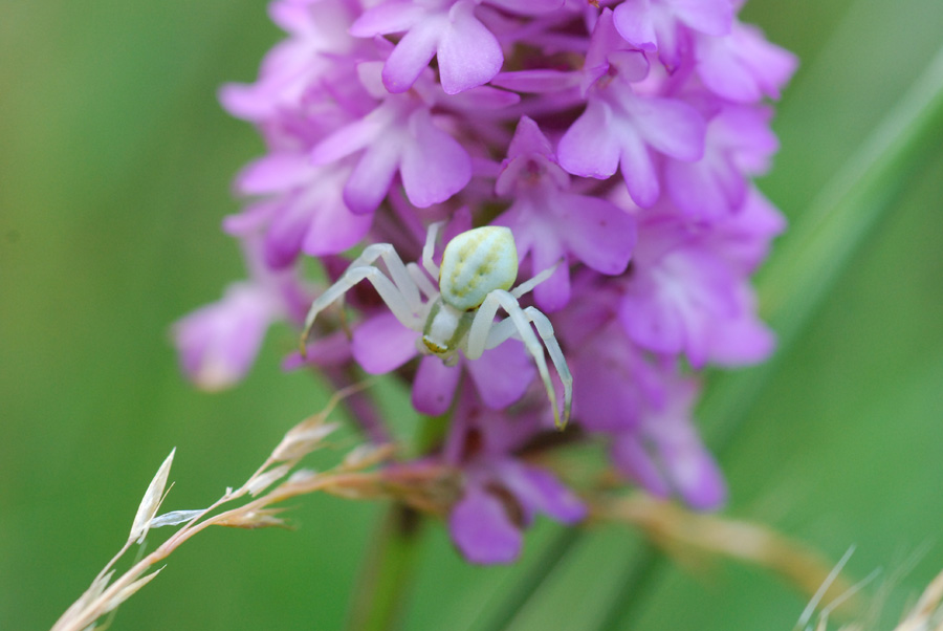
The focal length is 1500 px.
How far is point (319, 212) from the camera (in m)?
0.093
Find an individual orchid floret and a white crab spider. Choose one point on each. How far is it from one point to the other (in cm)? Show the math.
Individual orchid floret: at (629, 131), depth ~ 8.6 cm
White crab spider: at (460, 300), depth ~ 8.9 cm
Difference in the image plane ~ 1.4 cm
Depth difference = 8.9 - 8.6 = 0.3 cm
Straight-line distance = sqrt(difference in the image plane**2 + depth difference**2) = sqrt(1.4**2 + 0.3**2) = 1.4 cm
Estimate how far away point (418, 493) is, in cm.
9.3
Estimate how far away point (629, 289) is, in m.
0.093
